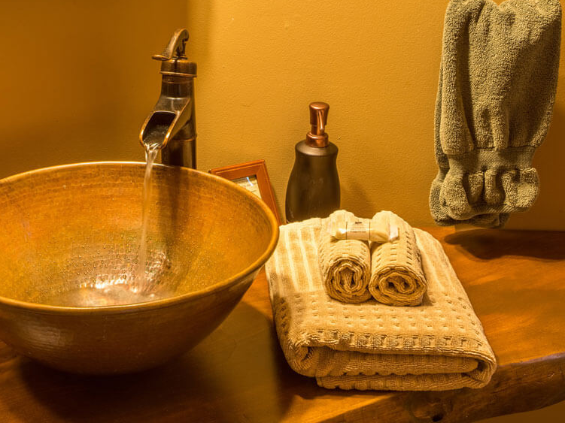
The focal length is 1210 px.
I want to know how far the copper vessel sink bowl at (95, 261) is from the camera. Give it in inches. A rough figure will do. 59 inches
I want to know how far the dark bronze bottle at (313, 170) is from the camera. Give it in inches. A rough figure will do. 64 inches
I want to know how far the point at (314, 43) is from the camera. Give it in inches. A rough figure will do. 65 inches
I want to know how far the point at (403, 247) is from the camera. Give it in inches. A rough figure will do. 56 inches
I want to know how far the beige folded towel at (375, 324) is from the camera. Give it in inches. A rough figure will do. 54 inches
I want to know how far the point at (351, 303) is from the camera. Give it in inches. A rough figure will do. 55 inches
